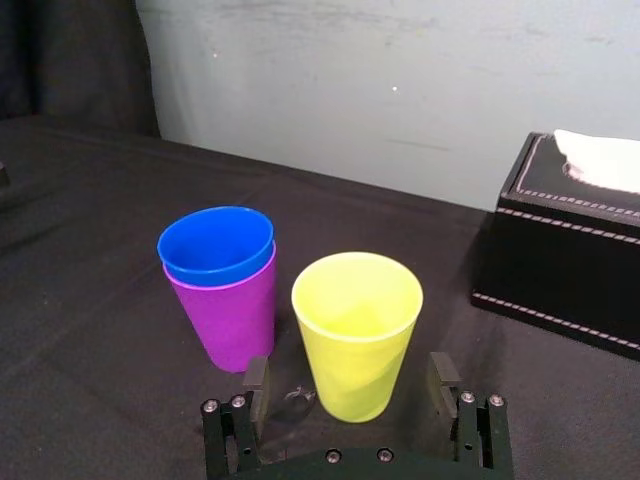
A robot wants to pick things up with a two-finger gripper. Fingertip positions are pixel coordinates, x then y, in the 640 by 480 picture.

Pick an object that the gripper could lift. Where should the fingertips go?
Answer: [[277, 326], [434, 334]]

